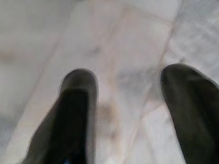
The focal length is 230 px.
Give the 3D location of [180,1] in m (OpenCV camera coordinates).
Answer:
(0.234, -0.266, 0.731)

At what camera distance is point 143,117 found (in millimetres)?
657

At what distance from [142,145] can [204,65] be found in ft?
1.032

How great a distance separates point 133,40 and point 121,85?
0.147 metres

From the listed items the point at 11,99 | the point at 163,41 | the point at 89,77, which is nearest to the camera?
the point at 89,77

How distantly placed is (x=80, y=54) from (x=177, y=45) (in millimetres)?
304

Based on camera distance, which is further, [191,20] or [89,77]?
[191,20]

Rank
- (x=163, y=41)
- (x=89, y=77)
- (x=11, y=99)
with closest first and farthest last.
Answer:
(x=89, y=77) < (x=11, y=99) < (x=163, y=41)

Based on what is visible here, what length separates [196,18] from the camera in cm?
72.7

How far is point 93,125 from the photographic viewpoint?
0.229 ft

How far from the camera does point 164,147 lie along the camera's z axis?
25.63 inches

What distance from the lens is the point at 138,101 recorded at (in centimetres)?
66.2

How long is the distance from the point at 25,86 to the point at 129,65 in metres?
0.308

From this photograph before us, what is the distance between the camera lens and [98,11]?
27.36 inches

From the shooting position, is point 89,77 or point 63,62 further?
point 63,62

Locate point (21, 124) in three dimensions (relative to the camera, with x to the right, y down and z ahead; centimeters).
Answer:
(-24.5, 11.8, 62.0)

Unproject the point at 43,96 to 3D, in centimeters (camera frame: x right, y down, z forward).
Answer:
(-18.9, 4.2, 63.8)

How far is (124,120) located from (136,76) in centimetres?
13.5

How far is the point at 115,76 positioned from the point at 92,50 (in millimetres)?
104

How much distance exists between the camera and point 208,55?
2.329 feet

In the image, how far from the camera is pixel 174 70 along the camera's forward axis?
0.097 meters

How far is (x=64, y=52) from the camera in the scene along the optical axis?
66.2cm
